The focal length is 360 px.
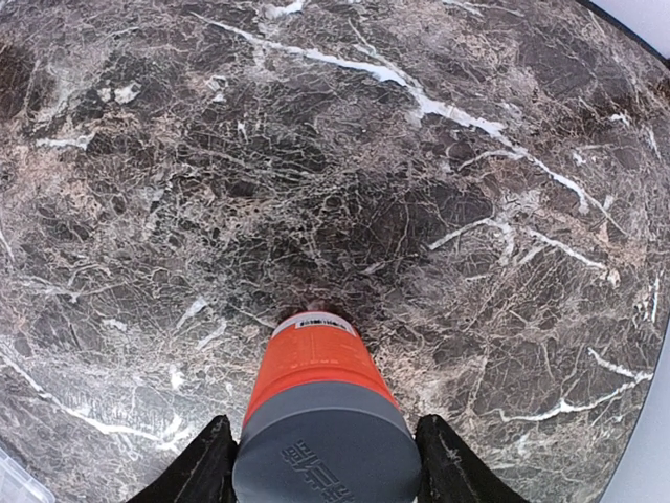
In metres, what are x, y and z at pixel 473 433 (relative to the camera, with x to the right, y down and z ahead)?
(0.098, 0.119, 0.203)

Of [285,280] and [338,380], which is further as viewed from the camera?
[285,280]

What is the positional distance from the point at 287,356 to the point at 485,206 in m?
0.143

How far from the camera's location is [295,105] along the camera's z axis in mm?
179

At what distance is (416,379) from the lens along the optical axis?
196mm

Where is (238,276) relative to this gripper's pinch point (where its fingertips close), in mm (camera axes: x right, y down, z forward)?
(-45, -40, 89)

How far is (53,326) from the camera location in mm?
173

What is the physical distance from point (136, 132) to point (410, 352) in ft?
0.646

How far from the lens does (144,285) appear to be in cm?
17.8

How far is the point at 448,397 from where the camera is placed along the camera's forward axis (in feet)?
0.652

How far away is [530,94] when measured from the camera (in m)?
0.192

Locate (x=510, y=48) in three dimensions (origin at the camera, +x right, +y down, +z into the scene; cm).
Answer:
(12.2, -13.4, 18.9)

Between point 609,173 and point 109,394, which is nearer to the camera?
point 109,394

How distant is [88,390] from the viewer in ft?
0.582

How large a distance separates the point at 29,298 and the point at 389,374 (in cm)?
22.6

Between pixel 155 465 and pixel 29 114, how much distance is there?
0.782 ft

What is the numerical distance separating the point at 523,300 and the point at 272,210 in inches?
6.32

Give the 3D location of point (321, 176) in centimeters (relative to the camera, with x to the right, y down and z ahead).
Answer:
(-0.2, -3.9, 18.3)

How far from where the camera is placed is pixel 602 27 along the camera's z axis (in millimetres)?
196

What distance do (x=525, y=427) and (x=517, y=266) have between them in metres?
0.118

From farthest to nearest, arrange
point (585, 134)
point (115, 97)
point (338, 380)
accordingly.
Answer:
point (585, 134)
point (115, 97)
point (338, 380)

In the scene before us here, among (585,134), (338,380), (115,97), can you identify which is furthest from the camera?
(585,134)

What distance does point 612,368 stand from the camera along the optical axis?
0.213 meters

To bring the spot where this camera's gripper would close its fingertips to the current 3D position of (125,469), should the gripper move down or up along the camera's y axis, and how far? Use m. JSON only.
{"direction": "down", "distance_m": 0.092}

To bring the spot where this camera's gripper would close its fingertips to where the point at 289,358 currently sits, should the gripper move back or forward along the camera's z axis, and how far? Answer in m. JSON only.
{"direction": "forward", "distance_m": 0.024}

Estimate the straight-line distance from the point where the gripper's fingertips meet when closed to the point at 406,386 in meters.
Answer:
0.115

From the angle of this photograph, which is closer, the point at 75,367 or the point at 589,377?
the point at 75,367
